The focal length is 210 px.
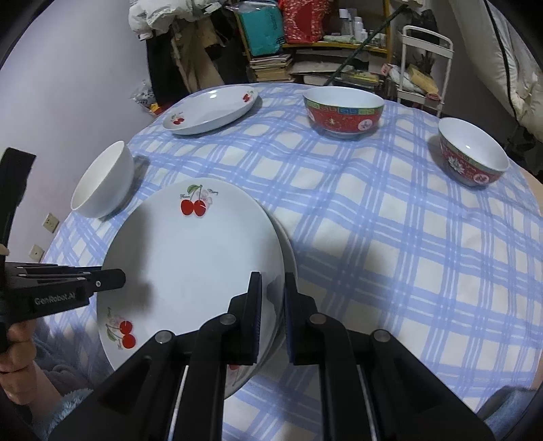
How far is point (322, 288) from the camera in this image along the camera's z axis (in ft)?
0.527

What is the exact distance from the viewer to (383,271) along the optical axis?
0.511 ft

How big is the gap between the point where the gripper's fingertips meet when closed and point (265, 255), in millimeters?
19

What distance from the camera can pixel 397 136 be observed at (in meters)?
0.229

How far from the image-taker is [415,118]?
0.250m

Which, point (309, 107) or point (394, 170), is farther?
point (309, 107)

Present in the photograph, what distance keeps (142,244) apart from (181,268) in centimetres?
5.3

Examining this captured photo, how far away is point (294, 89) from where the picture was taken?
35.3 centimetres

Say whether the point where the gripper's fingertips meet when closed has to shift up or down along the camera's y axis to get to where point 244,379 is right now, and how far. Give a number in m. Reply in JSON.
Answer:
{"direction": "down", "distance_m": 0.053}

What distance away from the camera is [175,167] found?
0.270 m

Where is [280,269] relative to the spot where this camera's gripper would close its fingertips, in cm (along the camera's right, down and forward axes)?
(0.5, -1.2, -1.4)

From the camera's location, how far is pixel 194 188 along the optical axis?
17.4 centimetres

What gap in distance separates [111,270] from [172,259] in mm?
63

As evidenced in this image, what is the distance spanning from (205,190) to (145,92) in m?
1.160

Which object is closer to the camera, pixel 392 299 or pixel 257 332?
pixel 257 332

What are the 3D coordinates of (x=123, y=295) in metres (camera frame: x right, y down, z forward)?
(-0.145, 0.070, 0.160)

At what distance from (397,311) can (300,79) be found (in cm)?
108.8

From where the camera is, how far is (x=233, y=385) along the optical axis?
0.327 ft

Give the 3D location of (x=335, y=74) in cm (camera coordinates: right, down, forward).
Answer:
(27.8, -64.7, 69.7)

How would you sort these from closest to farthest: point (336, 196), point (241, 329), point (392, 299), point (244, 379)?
point (241, 329)
point (244, 379)
point (392, 299)
point (336, 196)

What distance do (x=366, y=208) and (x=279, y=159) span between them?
0.116 meters

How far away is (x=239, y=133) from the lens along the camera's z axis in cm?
27.5

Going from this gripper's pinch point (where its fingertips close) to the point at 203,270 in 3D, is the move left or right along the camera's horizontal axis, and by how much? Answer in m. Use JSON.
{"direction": "left", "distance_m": 0.058}

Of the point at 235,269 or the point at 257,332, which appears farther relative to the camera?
the point at 235,269

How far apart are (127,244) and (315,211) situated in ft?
0.627

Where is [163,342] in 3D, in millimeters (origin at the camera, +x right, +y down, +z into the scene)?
(-40, 44, 62)

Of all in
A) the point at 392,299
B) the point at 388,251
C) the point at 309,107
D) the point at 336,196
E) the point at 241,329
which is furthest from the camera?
the point at 309,107
